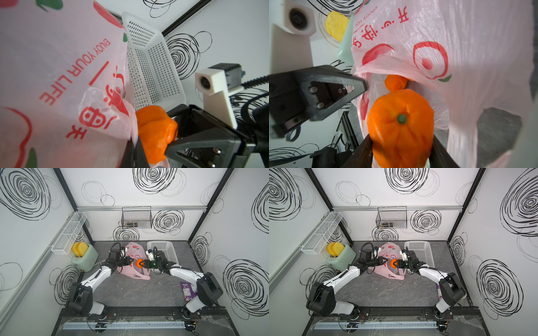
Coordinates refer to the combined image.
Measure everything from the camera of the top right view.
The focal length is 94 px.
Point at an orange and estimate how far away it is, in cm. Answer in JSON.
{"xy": [400, 126], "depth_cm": 7.0}
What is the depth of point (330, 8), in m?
0.47
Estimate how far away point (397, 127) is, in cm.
6.9
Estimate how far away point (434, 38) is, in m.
0.11
